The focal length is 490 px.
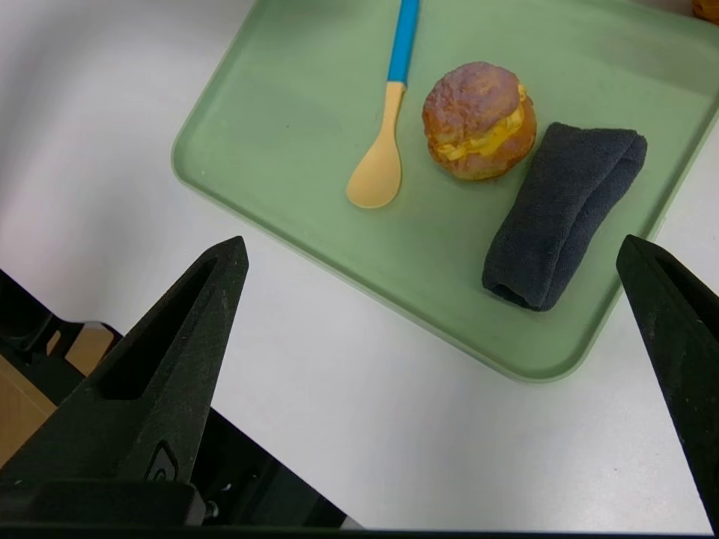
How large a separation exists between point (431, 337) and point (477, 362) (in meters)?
0.036

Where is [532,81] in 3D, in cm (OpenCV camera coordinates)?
(12.9, -14.0, 35.2)

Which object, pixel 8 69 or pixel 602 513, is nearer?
pixel 602 513

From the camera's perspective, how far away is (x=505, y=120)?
308 millimetres

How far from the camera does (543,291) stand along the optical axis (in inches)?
11.10

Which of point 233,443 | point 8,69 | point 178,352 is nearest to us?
point 178,352

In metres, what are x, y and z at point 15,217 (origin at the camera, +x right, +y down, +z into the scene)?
(-0.352, -0.053, 0.516)

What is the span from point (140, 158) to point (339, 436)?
0.322m

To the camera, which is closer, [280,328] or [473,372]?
[473,372]

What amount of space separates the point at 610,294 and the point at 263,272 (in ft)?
0.851

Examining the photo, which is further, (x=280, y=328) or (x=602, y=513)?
(x=280, y=328)

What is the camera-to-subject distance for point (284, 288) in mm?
392

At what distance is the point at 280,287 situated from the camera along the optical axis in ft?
1.289

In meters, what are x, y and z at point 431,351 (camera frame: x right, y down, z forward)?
(0.051, 0.058, 0.341)

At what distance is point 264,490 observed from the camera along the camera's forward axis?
474mm

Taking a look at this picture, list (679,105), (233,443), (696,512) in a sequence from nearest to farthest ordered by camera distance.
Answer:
1. (696,512)
2. (679,105)
3. (233,443)

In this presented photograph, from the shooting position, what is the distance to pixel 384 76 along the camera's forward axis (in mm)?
397

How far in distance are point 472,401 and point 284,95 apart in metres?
0.298

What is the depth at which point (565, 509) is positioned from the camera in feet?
0.959

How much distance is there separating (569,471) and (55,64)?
2.063 feet

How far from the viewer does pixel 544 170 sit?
30.1 centimetres

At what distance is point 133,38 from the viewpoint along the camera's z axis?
0.510m

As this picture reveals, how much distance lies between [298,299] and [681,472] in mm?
280
